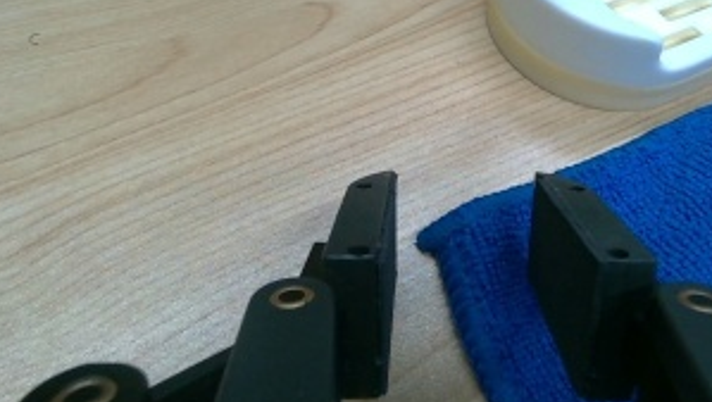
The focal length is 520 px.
The surface at (44, 79) sits 13.7 cm from the camera.
The surface at (608, 143) is at a depth of 12.8 cm.
Between the surface at (327, 98) and the surface at (177, 281), the lens is nearest to the surface at (177, 281).
